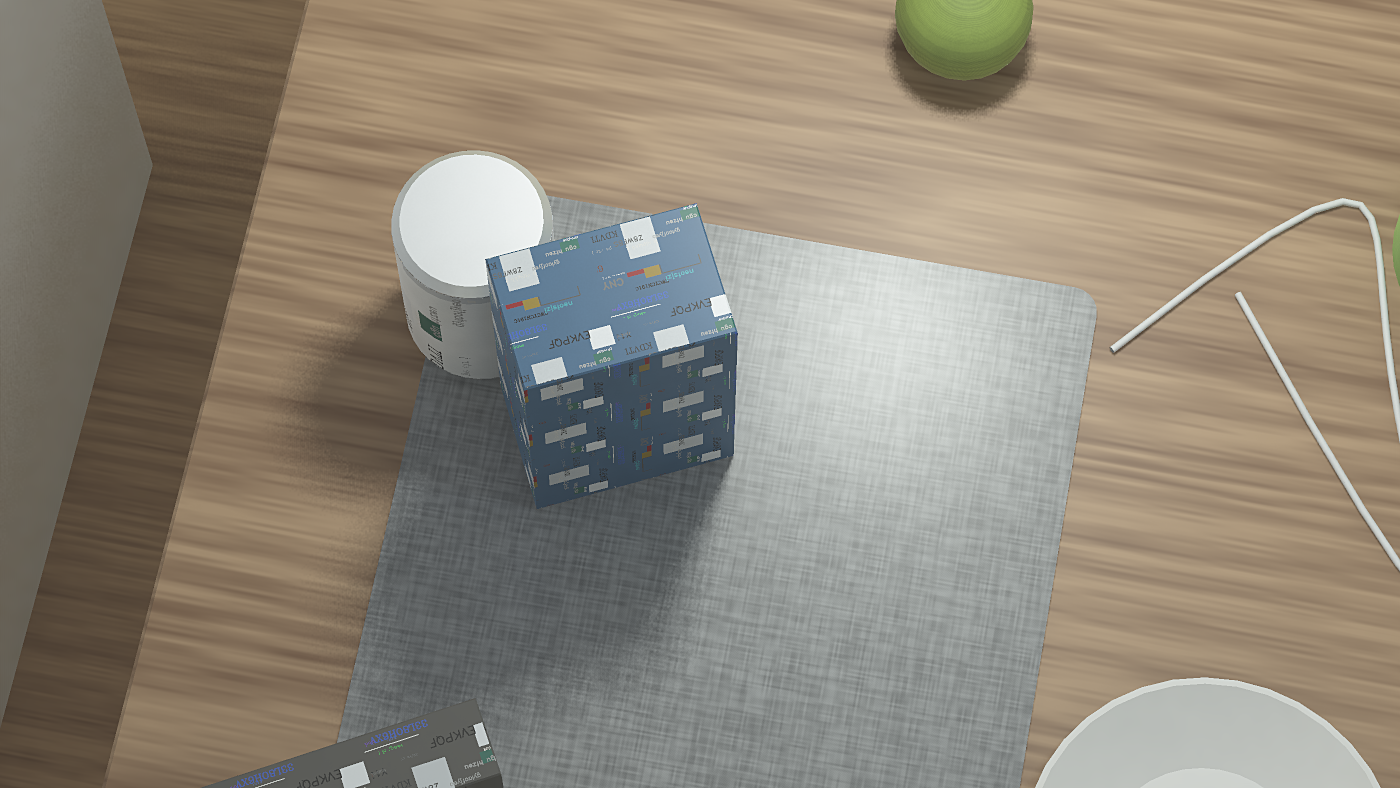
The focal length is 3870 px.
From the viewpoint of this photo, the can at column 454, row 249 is 1.77 m away.
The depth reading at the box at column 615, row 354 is 1.70 m.
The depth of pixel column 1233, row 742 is 1.79 m.
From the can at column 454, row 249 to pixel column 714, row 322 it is 0.14 m.
